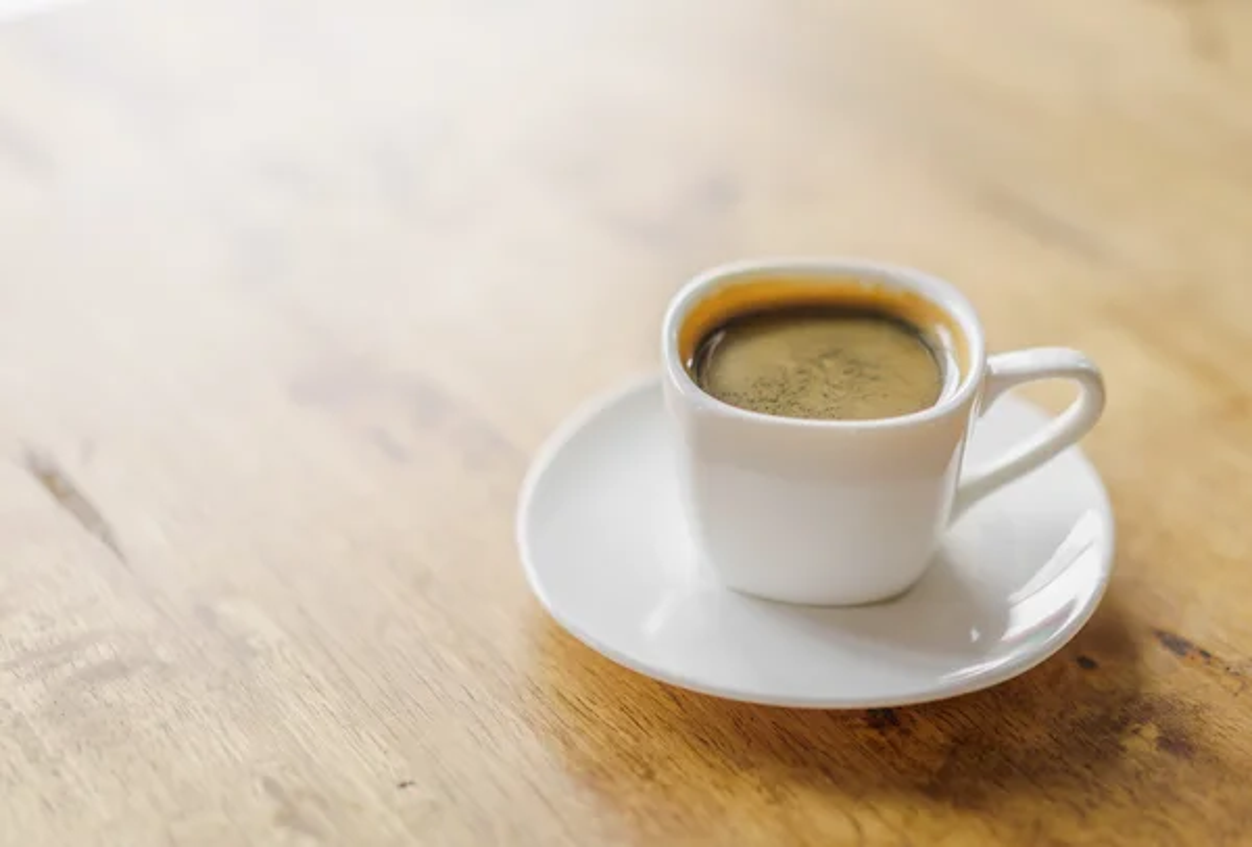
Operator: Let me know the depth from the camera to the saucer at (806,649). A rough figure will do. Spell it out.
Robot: Eighteen inches
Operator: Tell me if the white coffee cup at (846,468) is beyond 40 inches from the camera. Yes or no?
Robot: No
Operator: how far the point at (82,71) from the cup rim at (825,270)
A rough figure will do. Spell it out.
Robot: Eleven inches
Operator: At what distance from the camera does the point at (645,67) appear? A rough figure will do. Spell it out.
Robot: Twenty-six inches
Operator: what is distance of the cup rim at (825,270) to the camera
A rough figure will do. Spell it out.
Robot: Nineteen inches
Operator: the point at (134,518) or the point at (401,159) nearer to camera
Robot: The point at (134,518)
